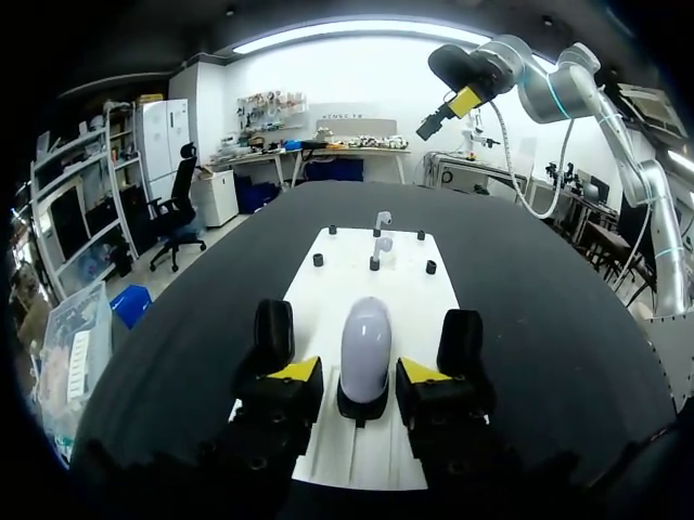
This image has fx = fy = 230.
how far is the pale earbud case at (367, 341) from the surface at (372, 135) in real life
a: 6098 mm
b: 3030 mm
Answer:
b
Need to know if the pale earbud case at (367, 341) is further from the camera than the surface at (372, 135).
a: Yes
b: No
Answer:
b
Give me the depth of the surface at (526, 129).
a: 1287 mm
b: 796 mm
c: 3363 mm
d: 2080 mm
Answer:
d
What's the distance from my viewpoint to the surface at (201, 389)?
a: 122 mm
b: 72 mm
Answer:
a
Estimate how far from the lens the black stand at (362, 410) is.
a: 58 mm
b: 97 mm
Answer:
b
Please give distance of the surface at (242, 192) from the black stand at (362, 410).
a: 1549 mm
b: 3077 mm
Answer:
b
